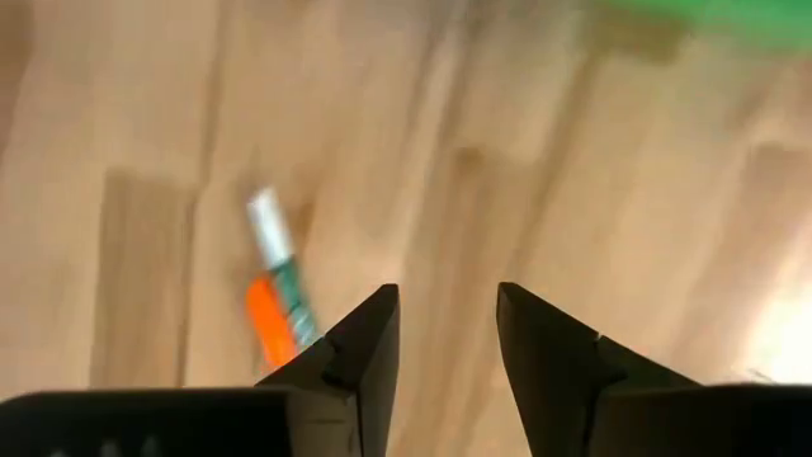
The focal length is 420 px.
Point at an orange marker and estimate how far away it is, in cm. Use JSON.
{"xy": [263, 305], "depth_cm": 18.0}
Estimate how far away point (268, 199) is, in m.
0.171
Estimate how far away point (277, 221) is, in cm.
17.3
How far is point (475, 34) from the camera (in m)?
0.165
